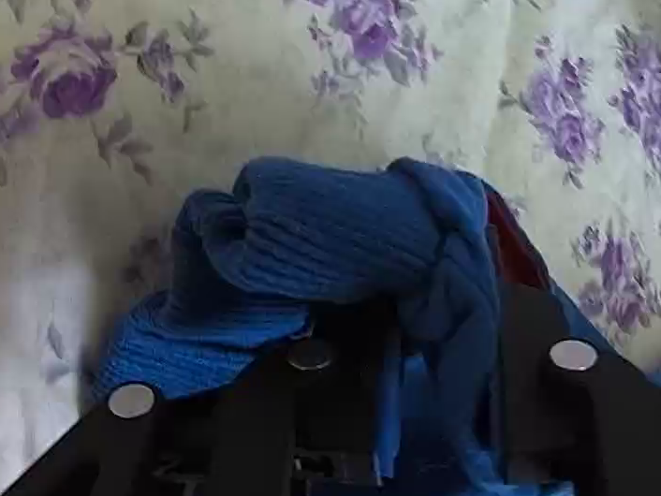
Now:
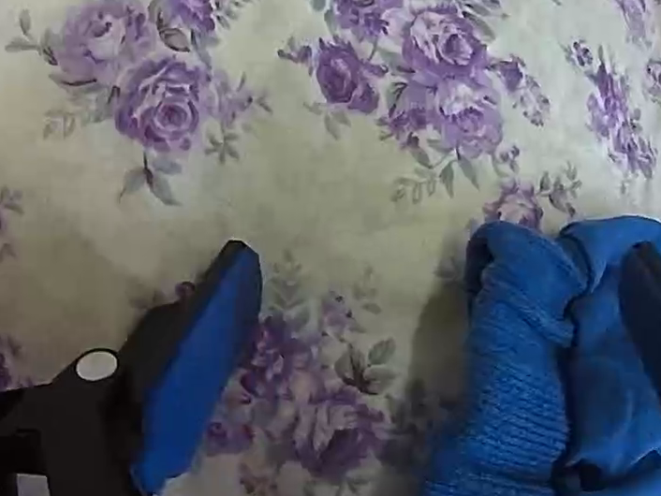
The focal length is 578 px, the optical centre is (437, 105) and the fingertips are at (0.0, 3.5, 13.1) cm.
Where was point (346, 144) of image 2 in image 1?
out of view
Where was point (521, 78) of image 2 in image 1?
out of view
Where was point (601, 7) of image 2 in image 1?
out of view
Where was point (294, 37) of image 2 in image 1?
out of view
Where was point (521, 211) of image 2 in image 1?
[68, 64]
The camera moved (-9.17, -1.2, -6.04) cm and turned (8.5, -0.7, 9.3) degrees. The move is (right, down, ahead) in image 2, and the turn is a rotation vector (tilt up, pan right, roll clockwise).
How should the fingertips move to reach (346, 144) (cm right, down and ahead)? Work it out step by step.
In image 1: out of view, so can't triangulate
Estimated depth ≈ 13.6 cm
Right of the camera = (x - centre x) * depth / focal length = (346 - 437) * 13.6 / 578 = -2.1 cm
Down from the camera = (y - centre y) * depth / focal length = (144 - 105) * 13.6 / 578 = 0.9 cm
From the fingertips = (right, down, depth) - fingertips = (-2.1, 0.9, 13.6) - (0.0, 3.5, 13.1) = (-2.1, -2.6, 0.5) cm
Between the fingers? no
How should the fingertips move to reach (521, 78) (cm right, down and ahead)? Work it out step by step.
In image 1: out of view, so can't triangulate
Estimated depth ≈ 18.4 cm
Right of the camera = (x - centre x) * depth / focal length = (521 - 437) * 18.4 / 578 = 2.7 cm
Down from the camera = (y - centre y) * depth / focal length = (78 - 105) * 18.4 / 578 = -0.9 cm
From the fingertips = (right, down, depth) - fingertips = (2.7, -0.9, 18.4) - (0.0, 3.5, 13.1) = (2.7, -4.4, 5.3) cm
Between the fingers? no
